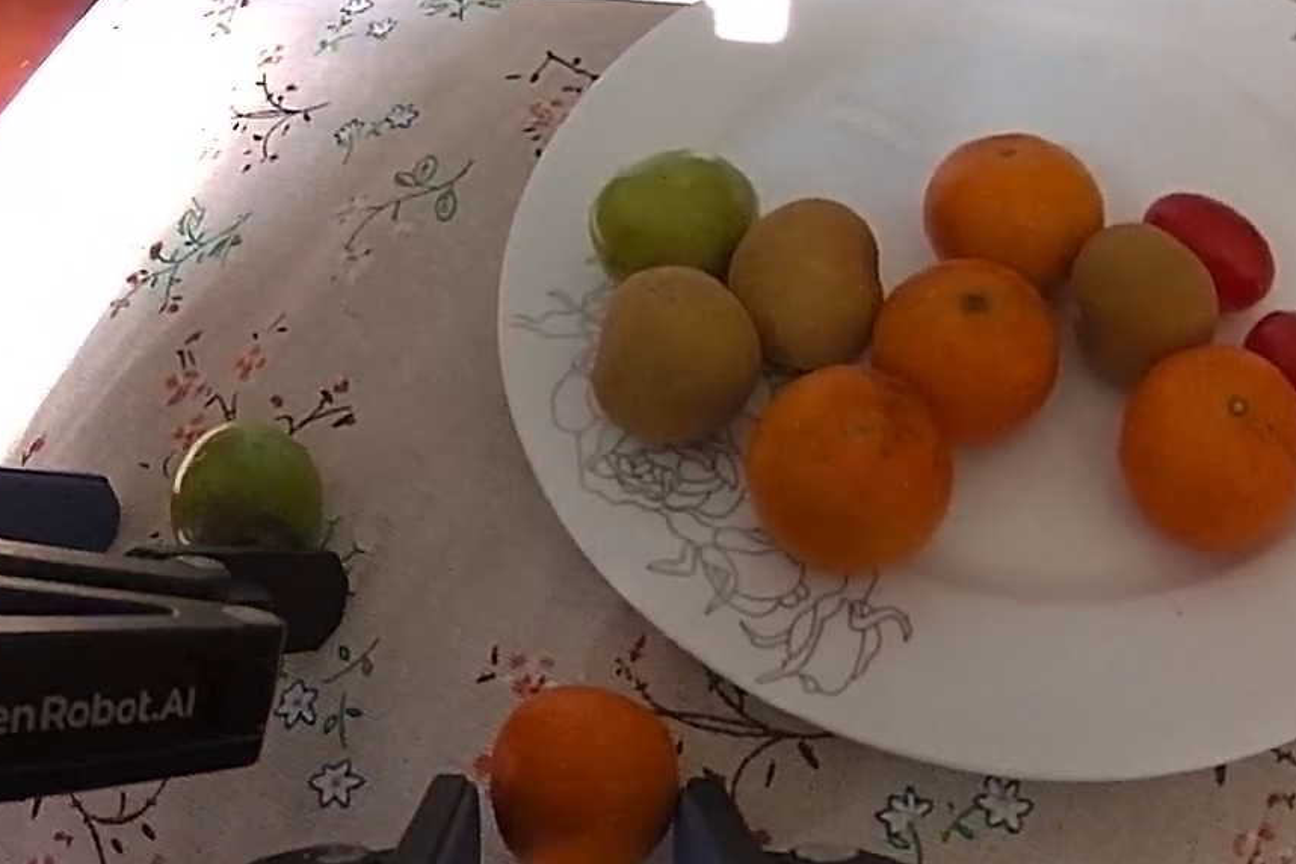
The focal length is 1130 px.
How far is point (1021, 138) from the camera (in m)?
0.182
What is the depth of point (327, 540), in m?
0.217
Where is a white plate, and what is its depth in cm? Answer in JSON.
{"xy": [1047, 639], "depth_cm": 15.9}
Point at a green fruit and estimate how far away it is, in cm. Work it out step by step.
Location: (677, 209)
Opposite edges: (591, 216), (757, 214)
Span in pixels = sqrt((757 - 591)^2 + (216 - 214)^2) = 166 px
True span: about 3.0 cm
Depth = focal length * true span / span in pixels = 1130 * 3.0 / 166 = 20.4 cm
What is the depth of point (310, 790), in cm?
19.1
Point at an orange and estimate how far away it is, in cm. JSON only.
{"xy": [1215, 434], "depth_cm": 14.6}
